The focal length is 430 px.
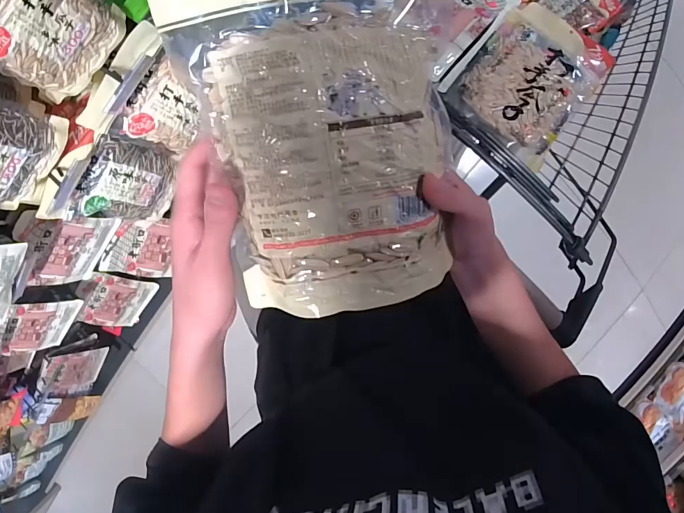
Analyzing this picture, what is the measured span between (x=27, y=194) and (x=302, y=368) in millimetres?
493

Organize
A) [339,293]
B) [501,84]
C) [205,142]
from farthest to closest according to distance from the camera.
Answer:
[501,84] > [339,293] > [205,142]

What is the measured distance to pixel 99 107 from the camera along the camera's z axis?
545 mm

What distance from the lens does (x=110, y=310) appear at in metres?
1.03

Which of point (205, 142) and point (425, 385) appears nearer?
point (205, 142)

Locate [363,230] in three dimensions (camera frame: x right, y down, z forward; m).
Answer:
(0.015, -0.018, 0.292)

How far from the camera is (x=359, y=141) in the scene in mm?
264

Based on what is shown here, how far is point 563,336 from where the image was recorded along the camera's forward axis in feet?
1.48

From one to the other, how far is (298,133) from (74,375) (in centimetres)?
137.6

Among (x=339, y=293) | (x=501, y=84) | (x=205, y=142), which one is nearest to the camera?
(x=205, y=142)

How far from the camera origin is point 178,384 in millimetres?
304

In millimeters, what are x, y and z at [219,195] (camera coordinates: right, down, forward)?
(-71, -38, 246)

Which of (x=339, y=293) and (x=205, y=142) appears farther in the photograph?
(x=339, y=293)

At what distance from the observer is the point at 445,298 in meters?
0.43

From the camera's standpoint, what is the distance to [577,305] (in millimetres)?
471

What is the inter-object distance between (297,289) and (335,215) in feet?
0.20

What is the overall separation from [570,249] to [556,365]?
0.609 feet

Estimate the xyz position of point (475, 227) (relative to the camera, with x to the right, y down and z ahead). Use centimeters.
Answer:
(10.0, -2.4, 31.1)

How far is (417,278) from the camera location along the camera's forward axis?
1.053ft

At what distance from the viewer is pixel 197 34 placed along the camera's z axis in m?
0.23

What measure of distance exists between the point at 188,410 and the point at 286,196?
18.8 centimetres

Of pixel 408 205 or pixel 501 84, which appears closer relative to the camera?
pixel 408 205

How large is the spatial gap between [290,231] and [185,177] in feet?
0.27
